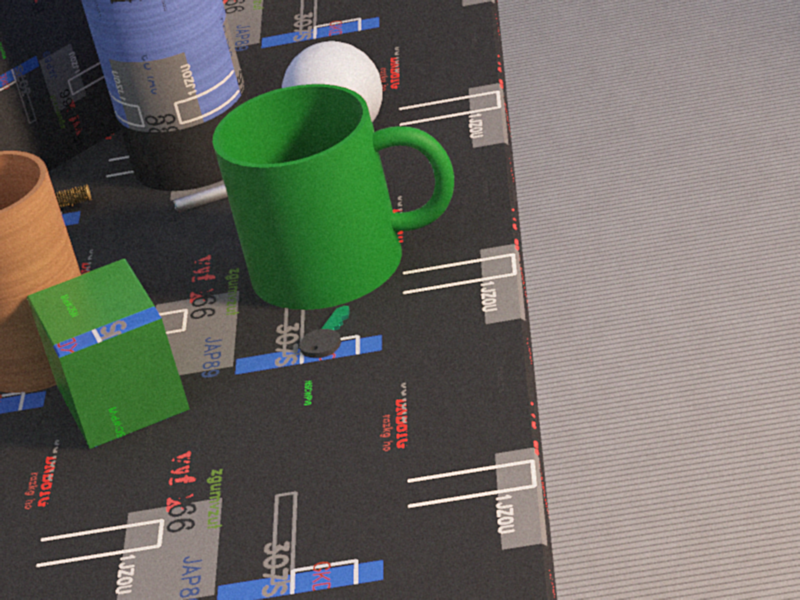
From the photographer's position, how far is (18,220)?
3.847ft

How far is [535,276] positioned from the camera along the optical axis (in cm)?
287.1

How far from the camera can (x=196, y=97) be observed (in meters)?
1.332

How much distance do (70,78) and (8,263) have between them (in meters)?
0.248

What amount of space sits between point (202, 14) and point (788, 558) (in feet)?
4.055

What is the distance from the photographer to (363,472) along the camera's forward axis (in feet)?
3.649

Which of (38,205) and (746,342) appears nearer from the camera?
(38,205)

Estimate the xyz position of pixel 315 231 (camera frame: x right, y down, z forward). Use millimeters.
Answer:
(-43, -35, 1208)

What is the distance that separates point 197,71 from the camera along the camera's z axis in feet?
4.349

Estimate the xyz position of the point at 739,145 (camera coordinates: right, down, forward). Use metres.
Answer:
(0.434, -0.197, 3.027)

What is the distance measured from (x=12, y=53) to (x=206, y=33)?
0.125 m

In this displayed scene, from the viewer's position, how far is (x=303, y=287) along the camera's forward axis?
48.32 inches

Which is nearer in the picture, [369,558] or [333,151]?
[369,558]

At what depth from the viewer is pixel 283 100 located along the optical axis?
4.114ft

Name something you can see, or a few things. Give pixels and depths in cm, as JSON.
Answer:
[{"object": "box", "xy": [108, 353], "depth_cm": 114.8}]

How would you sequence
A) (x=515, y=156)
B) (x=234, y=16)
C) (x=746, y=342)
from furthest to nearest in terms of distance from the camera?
1. (x=515, y=156)
2. (x=746, y=342)
3. (x=234, y=16)

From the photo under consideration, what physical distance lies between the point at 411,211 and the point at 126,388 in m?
0.187

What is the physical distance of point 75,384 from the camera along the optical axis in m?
1.149
